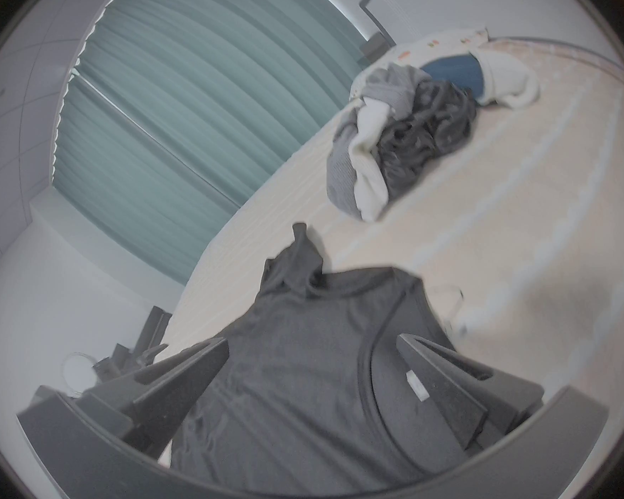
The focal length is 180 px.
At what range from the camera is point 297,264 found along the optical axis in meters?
0.281

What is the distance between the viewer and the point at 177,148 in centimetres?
111.2

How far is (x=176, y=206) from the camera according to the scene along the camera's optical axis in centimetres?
145.6

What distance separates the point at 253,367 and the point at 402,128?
37.2 cm

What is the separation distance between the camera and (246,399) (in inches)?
7.90

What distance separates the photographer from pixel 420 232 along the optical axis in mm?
187

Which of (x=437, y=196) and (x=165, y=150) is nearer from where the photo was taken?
(x=437, y=196)

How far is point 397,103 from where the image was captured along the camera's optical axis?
174 millimetres

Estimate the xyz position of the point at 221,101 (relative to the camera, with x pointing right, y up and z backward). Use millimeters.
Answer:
(-615, 1018, -963)

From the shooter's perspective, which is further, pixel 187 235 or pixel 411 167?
pixel 187 235

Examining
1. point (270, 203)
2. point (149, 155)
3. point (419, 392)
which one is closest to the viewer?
point (419, 392)

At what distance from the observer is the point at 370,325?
160mm

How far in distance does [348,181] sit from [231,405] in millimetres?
366

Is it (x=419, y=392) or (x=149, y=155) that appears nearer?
(x=419, y=392)

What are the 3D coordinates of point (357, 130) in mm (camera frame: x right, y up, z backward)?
(71, 184, -250)

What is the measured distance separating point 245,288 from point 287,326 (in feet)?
0.709

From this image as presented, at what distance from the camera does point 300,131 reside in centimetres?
121.2

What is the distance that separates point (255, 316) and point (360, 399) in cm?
21.9

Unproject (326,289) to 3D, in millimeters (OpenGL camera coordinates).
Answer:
(18, -50, -223)

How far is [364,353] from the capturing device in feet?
0.490

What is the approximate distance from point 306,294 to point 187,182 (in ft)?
5.382

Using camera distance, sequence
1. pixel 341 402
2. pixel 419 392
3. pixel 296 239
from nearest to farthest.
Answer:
pixel 419 392, pixel 341 402, pixel 296 239

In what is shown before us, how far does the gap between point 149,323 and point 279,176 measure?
231.5 centimetres
